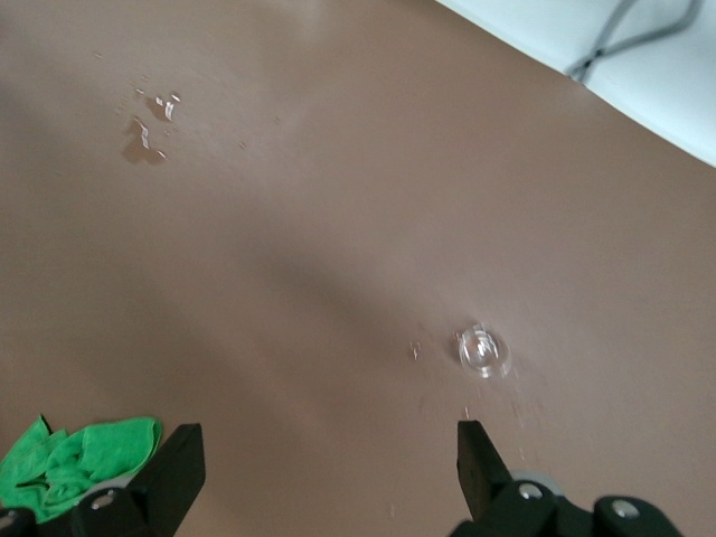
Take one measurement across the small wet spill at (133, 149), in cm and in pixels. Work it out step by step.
Actual size ≈ 4.3 cm
Endpoints: (123, 156), (148, 140)
Size in the image = √((148 − 123)² + (156 − 140)²) = 30 px
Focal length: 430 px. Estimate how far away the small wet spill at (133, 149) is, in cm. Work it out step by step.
Distance from the camera = focal length × actual size / size in the image = 430 × 4.3 / 30 = 61.6 cm
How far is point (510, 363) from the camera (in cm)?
48.5
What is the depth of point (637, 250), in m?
0.47
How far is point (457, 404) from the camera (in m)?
0.49
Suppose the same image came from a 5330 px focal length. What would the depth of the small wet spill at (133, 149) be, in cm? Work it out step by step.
Distance from the camera = focal length × actual size / size in the image = 5330 × 4.3 / 30 = 764.0 cm
